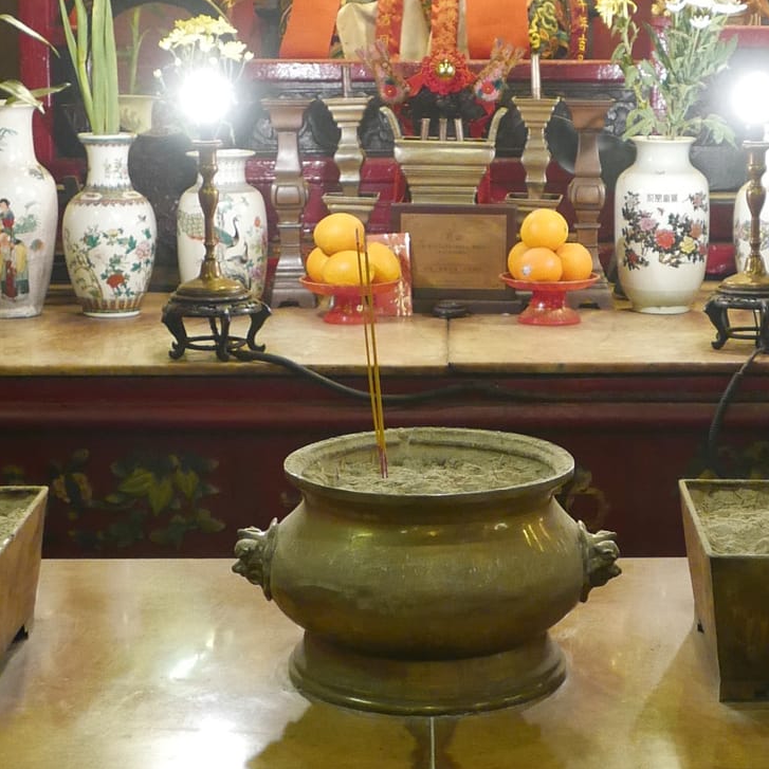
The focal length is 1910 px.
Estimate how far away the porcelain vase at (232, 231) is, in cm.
381.4
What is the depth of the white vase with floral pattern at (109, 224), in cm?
384.2
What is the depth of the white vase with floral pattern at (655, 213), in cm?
391.2
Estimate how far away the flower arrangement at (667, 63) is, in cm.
403.9
